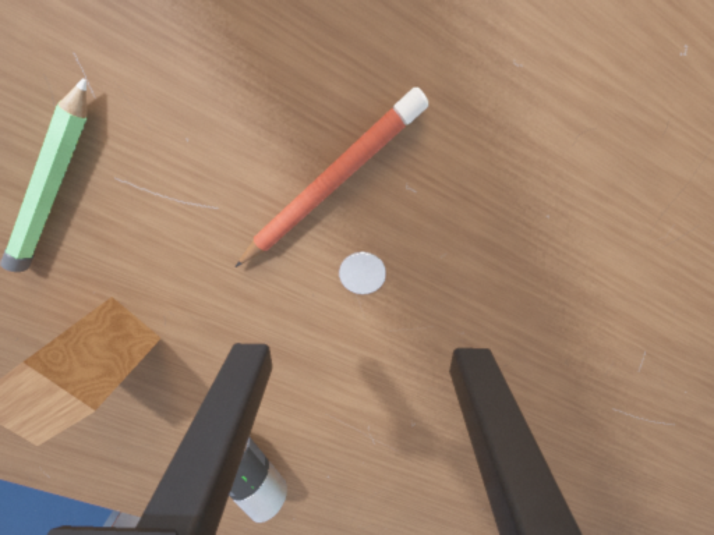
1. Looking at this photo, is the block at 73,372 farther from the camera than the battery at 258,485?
No
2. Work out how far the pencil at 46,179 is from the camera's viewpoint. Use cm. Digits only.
14.4
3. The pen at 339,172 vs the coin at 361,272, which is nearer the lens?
pen
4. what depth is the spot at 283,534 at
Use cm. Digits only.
30.7
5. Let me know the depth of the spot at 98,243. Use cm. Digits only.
17.0
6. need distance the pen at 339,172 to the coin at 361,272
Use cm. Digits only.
5.6
